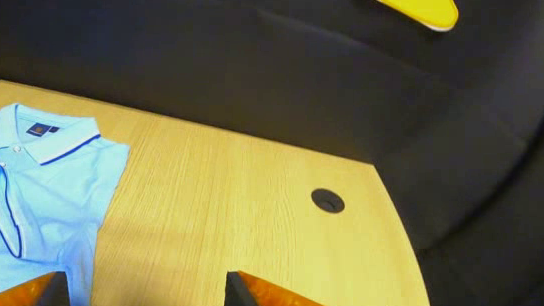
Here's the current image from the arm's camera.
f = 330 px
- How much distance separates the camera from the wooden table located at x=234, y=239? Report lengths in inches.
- 13.5 in
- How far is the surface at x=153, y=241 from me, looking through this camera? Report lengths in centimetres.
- 29.7 cm
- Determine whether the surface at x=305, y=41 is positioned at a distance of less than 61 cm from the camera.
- yes
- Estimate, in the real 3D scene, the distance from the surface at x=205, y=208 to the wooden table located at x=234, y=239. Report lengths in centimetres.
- 5.7 cm
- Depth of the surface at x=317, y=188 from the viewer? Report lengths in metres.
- 0.486 m
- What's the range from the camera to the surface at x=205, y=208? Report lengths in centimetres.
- 36.8 cm
